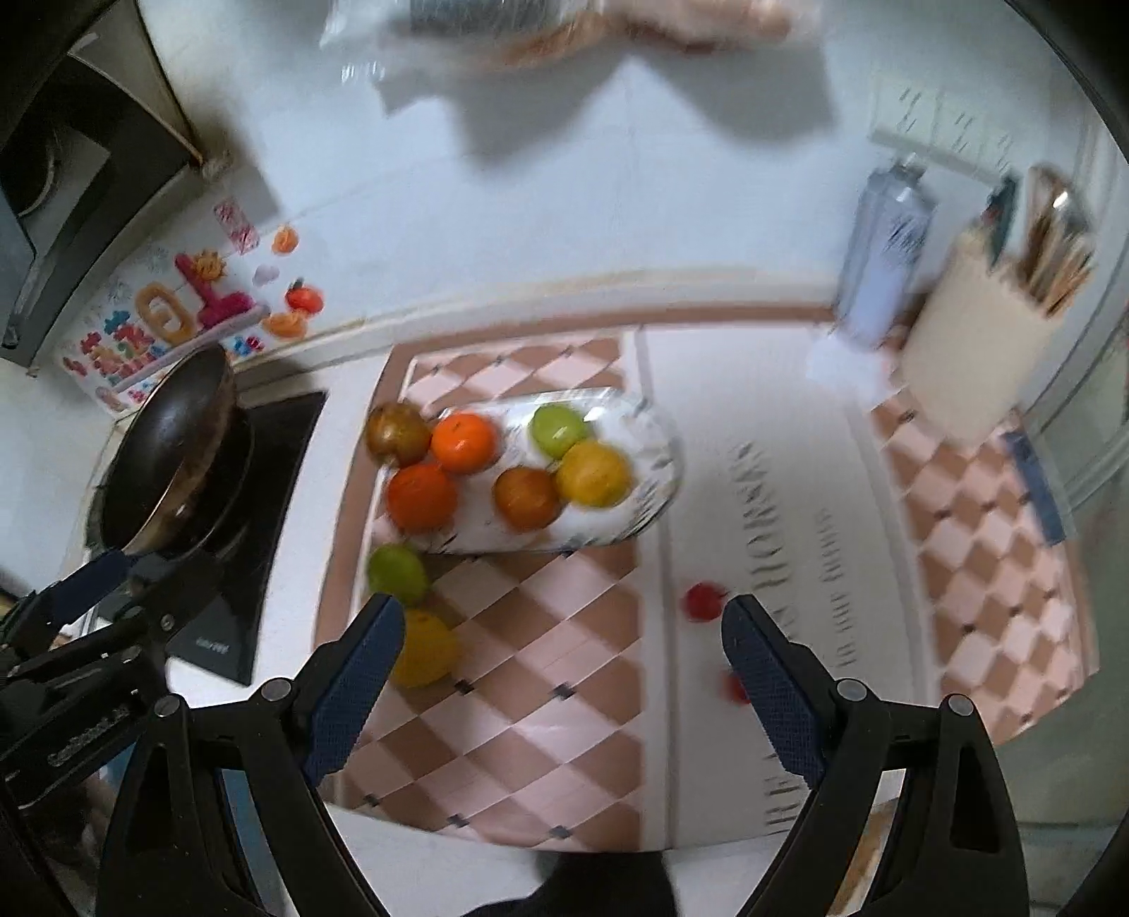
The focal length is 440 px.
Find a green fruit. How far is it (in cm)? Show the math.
Position in the image: (558, 428)
Edges: (535, 444), (577, 412)
Size in pixels = sqrt((577 - 535)**2 + (444 - 412)**2) = 53 px
True size ~ 4.5 cm
Distance = focal length * true size / size in pixels = 440 * 4.5 / 53 = 37.4 cm
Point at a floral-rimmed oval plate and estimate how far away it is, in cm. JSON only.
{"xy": [625, 422], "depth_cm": 40.6}
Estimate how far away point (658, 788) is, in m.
0.26
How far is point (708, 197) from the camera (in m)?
0.37
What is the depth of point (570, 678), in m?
0.32
